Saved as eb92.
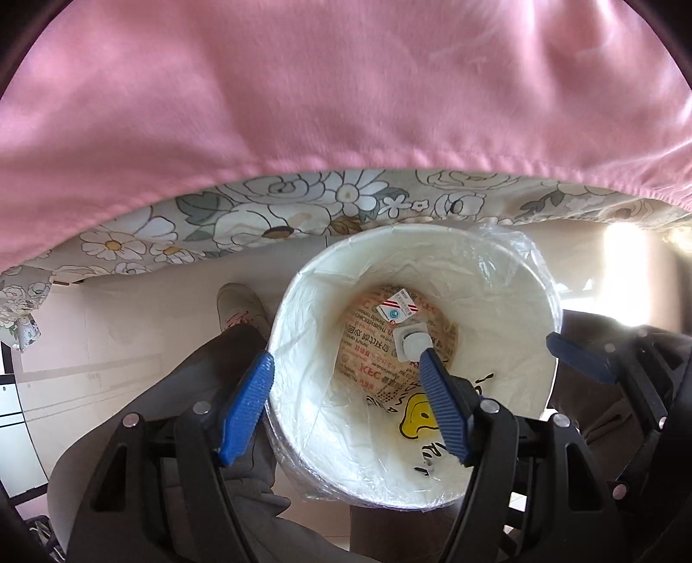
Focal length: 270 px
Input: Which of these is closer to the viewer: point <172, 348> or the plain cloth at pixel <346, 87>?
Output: Point <172, 348> and the plain cloth at pixel <346, 87> differ in depth, and the closer of them is the plain cloth at pixel <346, 87>.
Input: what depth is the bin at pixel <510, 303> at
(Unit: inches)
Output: From where the picture was taken, the bin at pixel <510, 303> is about 9.0 inches away.
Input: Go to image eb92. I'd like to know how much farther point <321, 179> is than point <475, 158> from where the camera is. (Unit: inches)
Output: Relative to point <475, 158>, point <321, 179> is further back by 1.7 inches.
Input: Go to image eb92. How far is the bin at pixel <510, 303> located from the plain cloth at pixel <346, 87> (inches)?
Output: The distance from the bin at pixel <510, 303> to the plain cloth at pixel <346, 87> is 9.7 inches.
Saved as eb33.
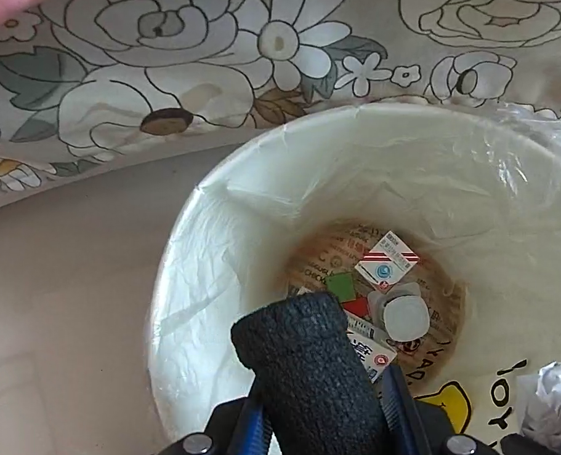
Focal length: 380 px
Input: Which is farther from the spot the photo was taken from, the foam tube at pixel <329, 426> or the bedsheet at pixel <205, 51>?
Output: Between the foam tube at pixel <329, 426> and the bedsheet at pixel <205, 51>, the more distant from the lens is the bedsheet.
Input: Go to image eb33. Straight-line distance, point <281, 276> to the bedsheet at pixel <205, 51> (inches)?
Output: Measured point to point, point <281, 276> and the bedsheet at pixel <205, 51> are 11.4 inches apart.
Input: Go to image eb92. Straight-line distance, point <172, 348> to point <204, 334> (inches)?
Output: Point <172, 348> and point <204, 334> sit about 4.2 inches from each other.
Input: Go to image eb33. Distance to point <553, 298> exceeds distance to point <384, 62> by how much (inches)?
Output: Point <553, 298> sits deeper in the scene than point <384, 62>, by 1.8 inches.
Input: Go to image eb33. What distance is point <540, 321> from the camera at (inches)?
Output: Seen from the camera, point <540, 321> lies at a depth of 8.4 inches.
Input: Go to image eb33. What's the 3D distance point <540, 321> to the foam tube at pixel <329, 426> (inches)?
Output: distance from point <540, 321> to the foam tube at pixel <329, 426> is roughly 8.5 inches
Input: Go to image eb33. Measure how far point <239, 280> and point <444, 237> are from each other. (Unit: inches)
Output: The distance of point <239, 280> from point <444, 237> is about 7.5 inches.
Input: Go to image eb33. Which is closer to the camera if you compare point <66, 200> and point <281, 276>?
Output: From the camera's viewpoint, the closer of point <66, 200> and point <281, 276> is point <281, 276>.
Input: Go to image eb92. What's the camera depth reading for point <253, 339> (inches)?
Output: Point <253, 339> is at a depth of 13.4 inches.
